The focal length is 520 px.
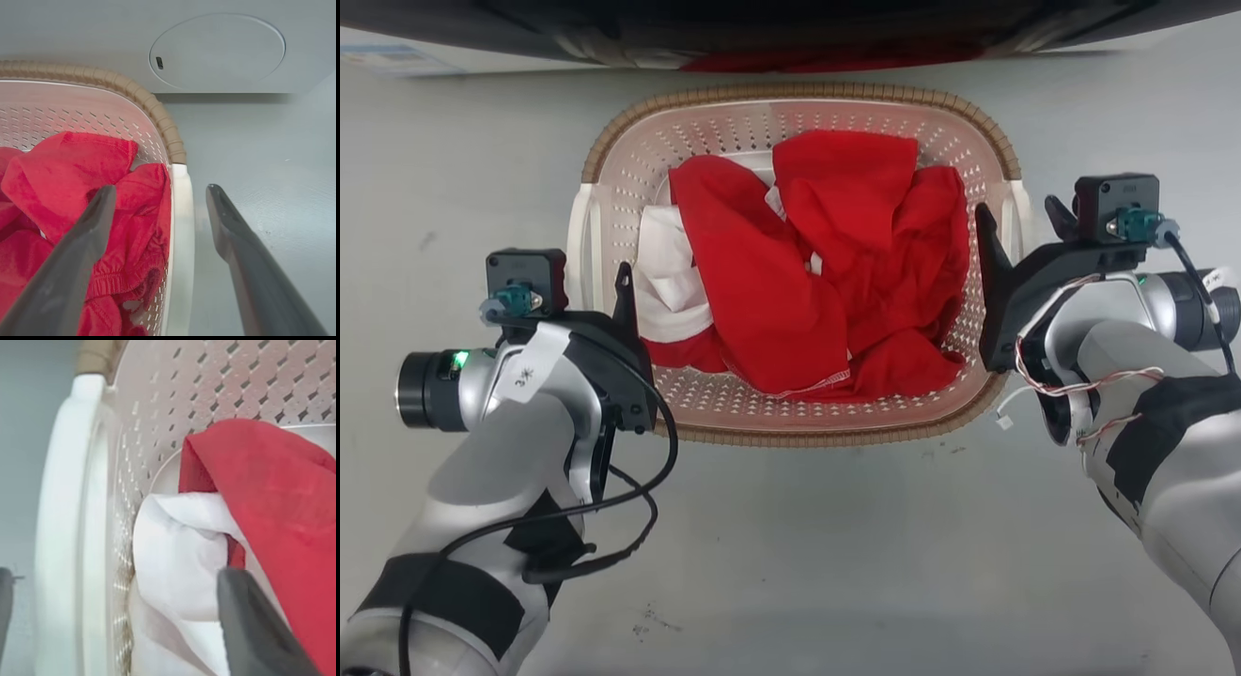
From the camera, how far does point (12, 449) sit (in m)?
0.295

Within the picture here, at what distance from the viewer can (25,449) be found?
0.967ft

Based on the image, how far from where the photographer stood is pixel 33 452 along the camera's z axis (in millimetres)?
294

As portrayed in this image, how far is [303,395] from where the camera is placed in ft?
0.751

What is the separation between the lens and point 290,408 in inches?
9.14

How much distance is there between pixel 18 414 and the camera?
29.9cm

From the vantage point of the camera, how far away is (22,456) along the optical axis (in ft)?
0.964
